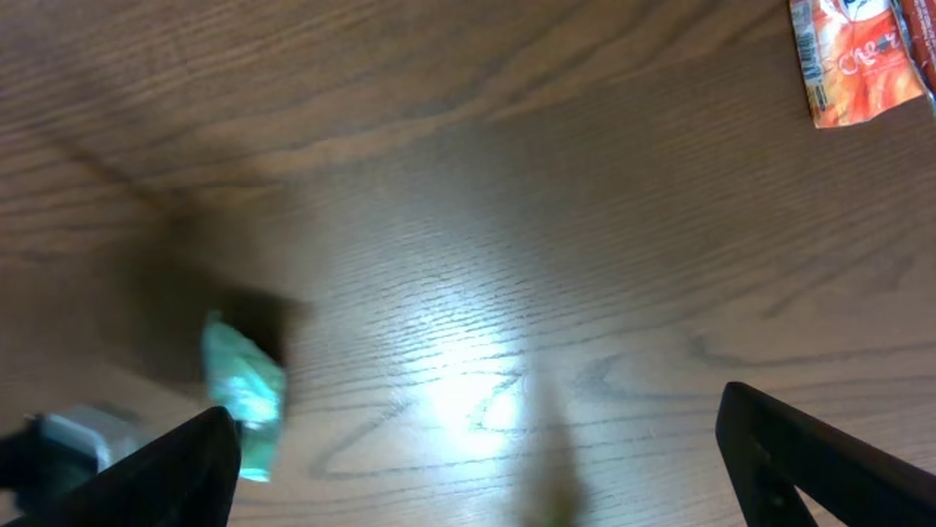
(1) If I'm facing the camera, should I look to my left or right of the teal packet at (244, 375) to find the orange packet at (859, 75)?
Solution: left
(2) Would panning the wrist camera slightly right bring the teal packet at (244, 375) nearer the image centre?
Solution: no
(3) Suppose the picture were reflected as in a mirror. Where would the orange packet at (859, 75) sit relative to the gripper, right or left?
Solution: left
